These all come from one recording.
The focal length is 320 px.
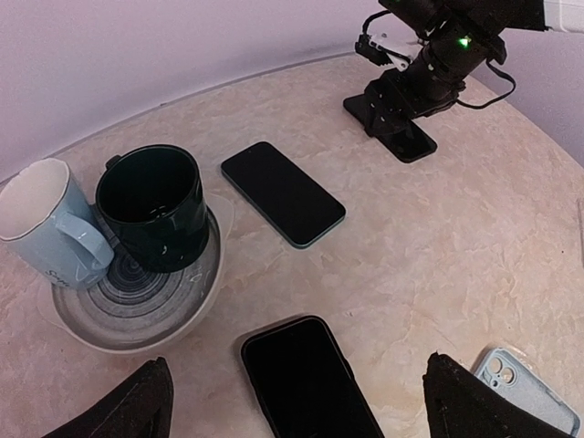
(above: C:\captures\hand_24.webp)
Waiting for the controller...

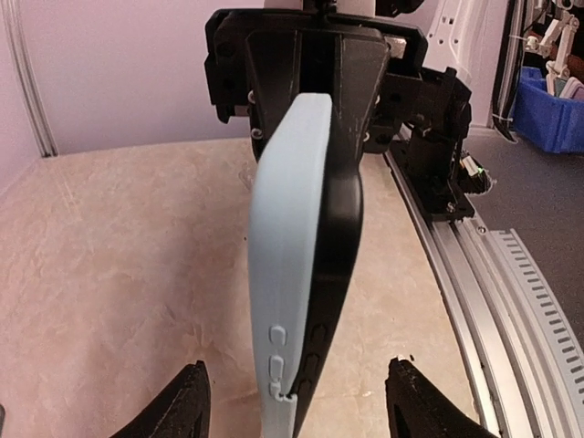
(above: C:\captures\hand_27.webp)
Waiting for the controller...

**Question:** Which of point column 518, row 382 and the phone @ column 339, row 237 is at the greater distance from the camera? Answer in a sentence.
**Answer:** Of the two, point column 518, row 382 and the phone @ column 339, row 237, the farther is point column 518, row 382.

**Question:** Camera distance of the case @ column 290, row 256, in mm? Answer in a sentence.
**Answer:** The distance from the camera to the case @ column 290, row 256 is 50 mm.

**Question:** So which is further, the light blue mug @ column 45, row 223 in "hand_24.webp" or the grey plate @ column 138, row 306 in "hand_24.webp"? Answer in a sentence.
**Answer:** Seen from the camera, of the light blue mug @ column 45, row 223 in "hand_24.webp" and the grey plate @ column 138, row 306 in "hand_24.webp" the further one is the grey plate.

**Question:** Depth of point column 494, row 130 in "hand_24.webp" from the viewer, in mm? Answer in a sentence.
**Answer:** The z-distance from the camera to point column 494, row 130 in "hand_24.webp" is 462 mm.

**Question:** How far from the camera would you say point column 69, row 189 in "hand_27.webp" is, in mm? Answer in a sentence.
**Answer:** Relative to the camera, point column 69, row 189 in "hand_27.webp" sits at a depth of 440 mm.

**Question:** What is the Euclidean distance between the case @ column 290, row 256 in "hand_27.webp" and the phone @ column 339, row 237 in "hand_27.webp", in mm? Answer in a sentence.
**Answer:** The actual distance between the case @ column 290, row 256 in "hand_27.webp" and the phone @ column 339, row 237 in "hand_27.webp" is close to 8 mm.

